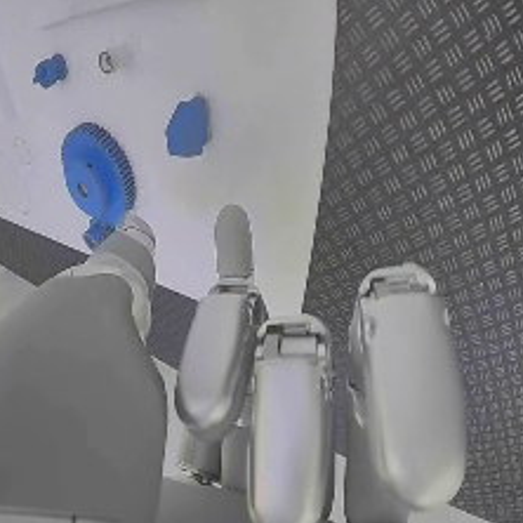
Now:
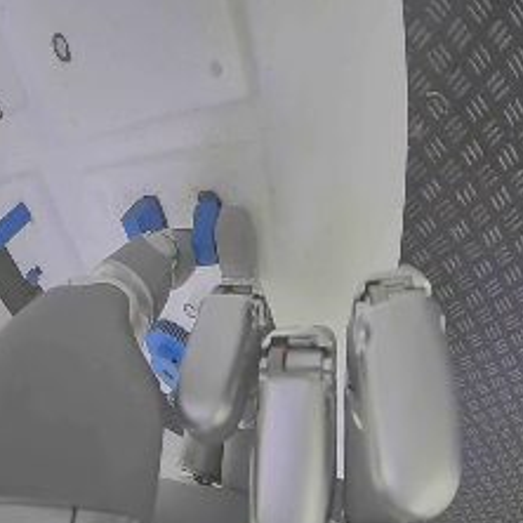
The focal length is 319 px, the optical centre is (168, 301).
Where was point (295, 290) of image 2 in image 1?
[221, 10]
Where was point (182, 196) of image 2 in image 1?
out of view
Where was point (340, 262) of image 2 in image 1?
out of view
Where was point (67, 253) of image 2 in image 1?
out of view
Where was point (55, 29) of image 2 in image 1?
out of view
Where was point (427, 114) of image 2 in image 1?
out of view
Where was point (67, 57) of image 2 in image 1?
out of view
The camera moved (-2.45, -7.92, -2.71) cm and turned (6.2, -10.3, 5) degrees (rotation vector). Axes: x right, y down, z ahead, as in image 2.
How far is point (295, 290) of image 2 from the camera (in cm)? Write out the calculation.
Same point in image 1: (221, 10)
Lens distortion: too large to triangulate
Estimated depth ≈ 13.8 cm
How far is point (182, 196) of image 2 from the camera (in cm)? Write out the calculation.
Same point in image 1: out of view, so can't triangulate
Estimated depth ≈ 14.2 cm
